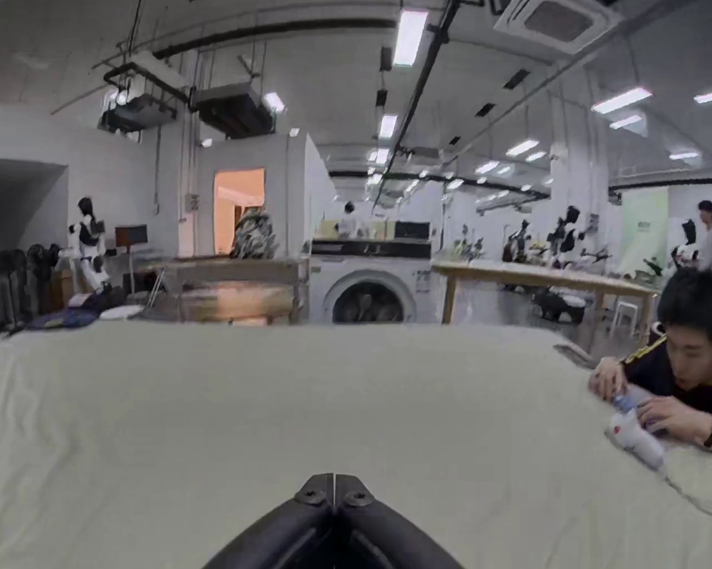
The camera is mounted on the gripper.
Camera distance of the surface at (177, 168)?
(A) 18 feet
(B) 11 feet
A
Camera distance of the surface at (201, 248)?
(A) 39 feet
(B) 21 feet
B
Camera distance of the surface at (350, 166)?
(A) 52 feet
(B) 102 feet
(C) 198 feet
(D) 27 feet
D
